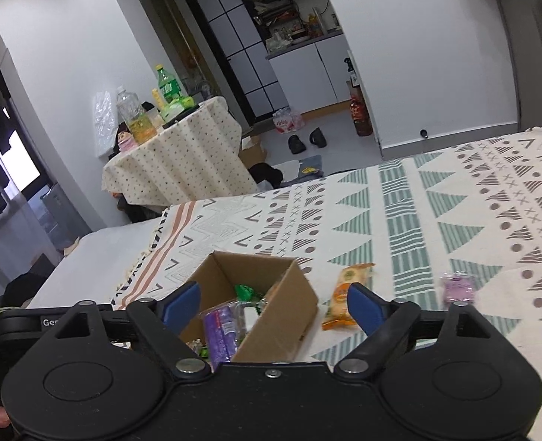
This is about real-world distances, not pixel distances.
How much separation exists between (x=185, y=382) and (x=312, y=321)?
12.79 inches

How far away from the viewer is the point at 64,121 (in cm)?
132.3

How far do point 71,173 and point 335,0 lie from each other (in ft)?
5.83

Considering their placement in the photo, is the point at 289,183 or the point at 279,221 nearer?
the point at 279,221

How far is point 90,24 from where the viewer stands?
4.057ft

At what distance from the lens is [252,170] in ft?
5.94

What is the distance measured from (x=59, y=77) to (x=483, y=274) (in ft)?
7.11

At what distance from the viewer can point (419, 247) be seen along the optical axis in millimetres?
369

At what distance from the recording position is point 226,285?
0.42 meters

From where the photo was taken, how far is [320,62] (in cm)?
229.2

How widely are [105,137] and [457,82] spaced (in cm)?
213.8

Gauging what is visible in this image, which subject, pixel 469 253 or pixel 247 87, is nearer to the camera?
pixel 469 253

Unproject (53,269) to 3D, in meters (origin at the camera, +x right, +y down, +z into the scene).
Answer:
(-2.140, 0.488, 2.090)

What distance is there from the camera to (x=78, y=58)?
132.3cm

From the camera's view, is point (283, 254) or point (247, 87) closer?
point (283, 254)

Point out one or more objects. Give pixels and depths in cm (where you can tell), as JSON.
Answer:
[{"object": "small purple packet", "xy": [457, 289], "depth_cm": 26.5}, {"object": "orange snack packet", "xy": [342, 297]}, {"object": "dotted cloth", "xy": [175, 159], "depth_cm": 89.9}]

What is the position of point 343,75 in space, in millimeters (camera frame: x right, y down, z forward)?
(683, -1369, 2312)

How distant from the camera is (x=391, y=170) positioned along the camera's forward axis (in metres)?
0.56
